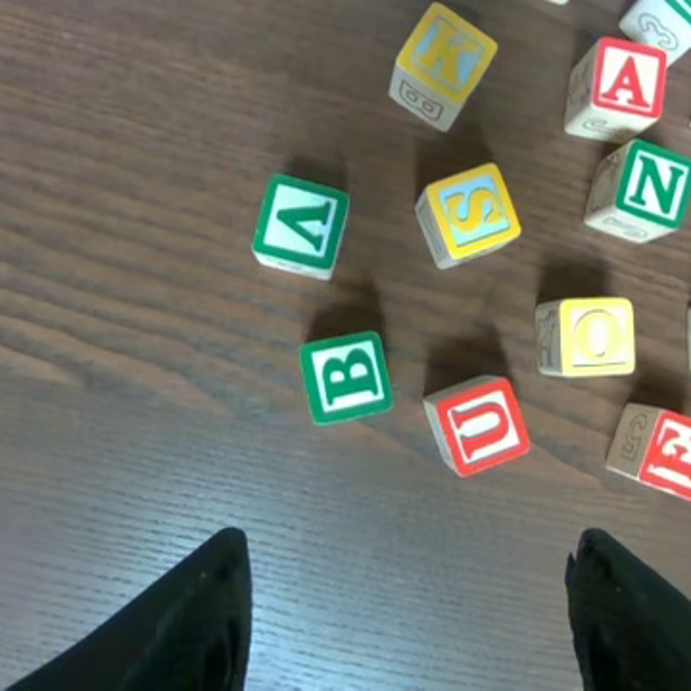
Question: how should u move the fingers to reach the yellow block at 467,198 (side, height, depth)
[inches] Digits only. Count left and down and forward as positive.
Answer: -0.9, -0.7, 6.5

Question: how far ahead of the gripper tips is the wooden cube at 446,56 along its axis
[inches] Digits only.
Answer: 7.4

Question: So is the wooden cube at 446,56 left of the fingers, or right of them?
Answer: right

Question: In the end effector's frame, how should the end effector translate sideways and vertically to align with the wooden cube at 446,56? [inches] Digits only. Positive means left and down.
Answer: -0.6, -2.6

